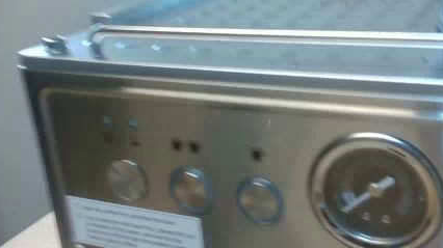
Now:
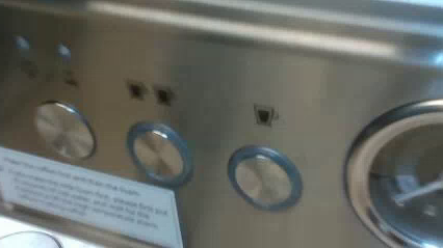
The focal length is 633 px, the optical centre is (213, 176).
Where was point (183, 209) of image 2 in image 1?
[206, 231]
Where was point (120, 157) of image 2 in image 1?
[164, 195]
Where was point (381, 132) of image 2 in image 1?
[327, 159]
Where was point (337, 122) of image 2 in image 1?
[301, 155]
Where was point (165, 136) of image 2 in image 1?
[195, 176]
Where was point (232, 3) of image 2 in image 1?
[235, 85]
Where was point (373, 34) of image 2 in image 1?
[315, 97]
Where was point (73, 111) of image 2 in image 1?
[134, 164]
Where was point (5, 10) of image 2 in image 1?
[96, 99]
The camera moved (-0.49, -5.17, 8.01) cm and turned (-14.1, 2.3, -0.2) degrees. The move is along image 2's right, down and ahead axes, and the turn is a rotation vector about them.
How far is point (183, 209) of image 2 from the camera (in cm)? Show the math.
In image 1: (206, 231)
Lens distortion: small
With the camera's turn undone = (206, 231) rotated by (14.1, -2.3, 0.2) degrees = (180, 74)
Shift in y = 74 - 209 = -135 px
Pixels from centre = 74 - 176 = -102 px
Depth = (focal length × move down - pixels from centre × move ahead) / shift = (633 × (-5.17) - (-102) × 8.01) / (-135) = (-3272.61 - (-817.02)) / (-135) = -2455.59 / (-135) = 18.2 cm
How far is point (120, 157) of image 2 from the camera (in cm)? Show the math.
In image 1: (164, 195)
Lens distortion: small
With the camera's turn undone = (164, 195) rotated by (14.1, -2.3, 0.2) degrees = (137, 37)
Shift in y = 37 - 157 = -120 px
Pixels from centre = 37 - 176 = -139 px
Depth = (focal length × move down - pixels from centre × move ahead) / shift = (633 × (-5.17) - (-139) × 8.01) / (-120) = (-3272.61 - (-1113.39)) / (-120) = -2159.22 / (-120) = 18.0 cm
